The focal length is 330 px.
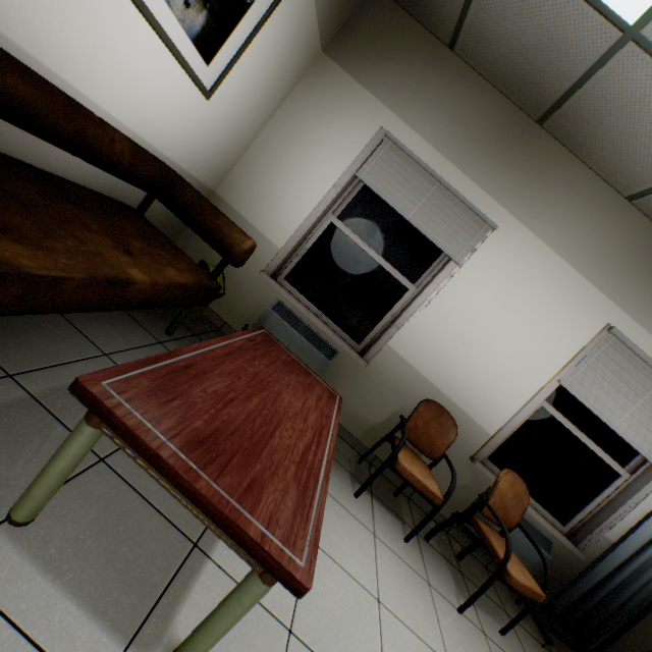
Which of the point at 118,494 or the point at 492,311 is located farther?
the point at 492,311

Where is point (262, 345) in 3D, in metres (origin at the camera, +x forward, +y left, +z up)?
(2.04, 0.40, -0.12)

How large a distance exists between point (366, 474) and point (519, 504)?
128 centimetres

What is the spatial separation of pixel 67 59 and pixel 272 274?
1963mm

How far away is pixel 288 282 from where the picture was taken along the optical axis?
3.31 m

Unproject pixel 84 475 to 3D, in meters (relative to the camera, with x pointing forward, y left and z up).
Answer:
(1.20, 0.89, -0.55)

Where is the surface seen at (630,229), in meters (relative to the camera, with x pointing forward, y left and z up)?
(2.85, -2.65, 0.84)

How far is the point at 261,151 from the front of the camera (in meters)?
3.11

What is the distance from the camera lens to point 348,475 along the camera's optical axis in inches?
107

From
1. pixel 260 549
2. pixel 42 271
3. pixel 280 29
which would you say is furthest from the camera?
pixel 280 29

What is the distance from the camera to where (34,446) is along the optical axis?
116 centimetres

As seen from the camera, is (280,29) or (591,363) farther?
(591,363)

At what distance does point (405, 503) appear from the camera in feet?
10.1

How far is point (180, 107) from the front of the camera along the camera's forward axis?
2.19 meters

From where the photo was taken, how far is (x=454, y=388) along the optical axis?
311cm

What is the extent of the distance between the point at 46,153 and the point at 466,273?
10.1 ft

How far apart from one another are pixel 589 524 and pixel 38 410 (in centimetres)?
439

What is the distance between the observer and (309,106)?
3029 mm

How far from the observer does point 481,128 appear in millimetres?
2898

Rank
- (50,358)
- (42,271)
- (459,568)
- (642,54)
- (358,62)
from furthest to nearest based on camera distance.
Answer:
1. (358,62)
2. (459,568)
3. (642,54)
4. (50,358)
5. (42,271)

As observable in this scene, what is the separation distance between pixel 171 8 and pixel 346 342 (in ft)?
8.58

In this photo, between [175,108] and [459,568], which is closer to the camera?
[175,108]

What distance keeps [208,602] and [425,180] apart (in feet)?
10.5
